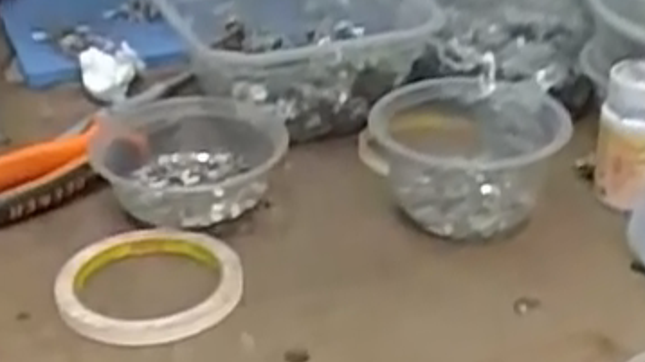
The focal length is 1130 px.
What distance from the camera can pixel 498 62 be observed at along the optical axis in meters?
0.774

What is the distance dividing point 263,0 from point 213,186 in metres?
0.257

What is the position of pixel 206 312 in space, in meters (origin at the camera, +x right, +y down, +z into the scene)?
(-0.060, 0.068, 0.590)

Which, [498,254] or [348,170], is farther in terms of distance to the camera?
[348,170]

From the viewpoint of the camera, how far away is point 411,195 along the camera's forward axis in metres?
0.670

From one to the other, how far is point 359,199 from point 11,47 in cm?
36.1

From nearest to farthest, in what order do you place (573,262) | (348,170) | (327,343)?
1. (327,343)
2. (573,262)
3. (348,170)

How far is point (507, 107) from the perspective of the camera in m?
0.747

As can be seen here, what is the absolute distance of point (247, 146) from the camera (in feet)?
2.507

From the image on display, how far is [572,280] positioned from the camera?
615mm

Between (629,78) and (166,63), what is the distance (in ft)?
1.254

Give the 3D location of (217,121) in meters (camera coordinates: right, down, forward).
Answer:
(-0.067, -0.038, 0.732)

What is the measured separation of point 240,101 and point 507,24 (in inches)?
8.05

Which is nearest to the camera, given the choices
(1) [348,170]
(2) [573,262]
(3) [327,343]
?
(3) [327,343]

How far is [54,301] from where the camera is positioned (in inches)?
23.71

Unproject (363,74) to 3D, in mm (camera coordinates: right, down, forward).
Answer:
(27, -71, 753)

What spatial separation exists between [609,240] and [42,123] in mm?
400

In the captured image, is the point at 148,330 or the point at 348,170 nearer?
the point at 148,330

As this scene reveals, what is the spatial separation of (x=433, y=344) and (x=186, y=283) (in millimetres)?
141

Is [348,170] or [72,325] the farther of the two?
[348,170]

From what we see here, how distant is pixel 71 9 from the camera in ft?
3.129

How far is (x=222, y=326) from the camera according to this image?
588 millimetres

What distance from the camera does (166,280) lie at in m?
0.615
